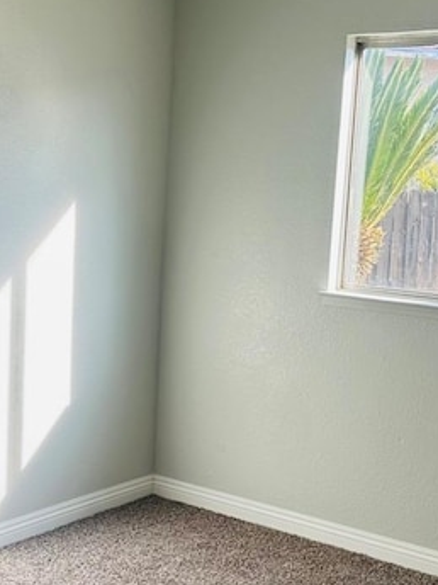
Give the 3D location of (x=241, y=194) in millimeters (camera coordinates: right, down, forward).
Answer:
(97, -407, 4258)

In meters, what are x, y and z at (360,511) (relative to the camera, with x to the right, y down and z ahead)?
(0.56, 0.86, 3.99)

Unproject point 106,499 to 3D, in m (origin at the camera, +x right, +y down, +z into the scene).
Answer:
(-0.48, 0.89, 4.34)

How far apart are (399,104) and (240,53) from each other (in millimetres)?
721

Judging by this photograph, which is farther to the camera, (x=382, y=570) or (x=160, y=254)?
(x=160, y=254)

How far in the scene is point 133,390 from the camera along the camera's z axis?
4466mm

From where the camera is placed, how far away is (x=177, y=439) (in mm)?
4528

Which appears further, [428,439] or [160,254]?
[160,254]

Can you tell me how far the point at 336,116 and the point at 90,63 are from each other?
3.25ft

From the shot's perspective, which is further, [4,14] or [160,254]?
[160,254]

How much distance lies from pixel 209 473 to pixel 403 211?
4.68 feet

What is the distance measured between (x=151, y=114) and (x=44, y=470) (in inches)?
61.2

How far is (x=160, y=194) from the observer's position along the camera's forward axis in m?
4.46

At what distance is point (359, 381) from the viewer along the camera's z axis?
397 centimetres

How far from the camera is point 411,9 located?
3.79m

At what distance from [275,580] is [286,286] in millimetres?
1185

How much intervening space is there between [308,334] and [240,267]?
1.40 feet

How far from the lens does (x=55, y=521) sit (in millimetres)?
4092

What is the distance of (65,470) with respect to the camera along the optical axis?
13.6 ft

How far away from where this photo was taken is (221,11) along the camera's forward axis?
4.27 m

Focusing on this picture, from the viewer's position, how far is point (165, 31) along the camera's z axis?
438 centimetres
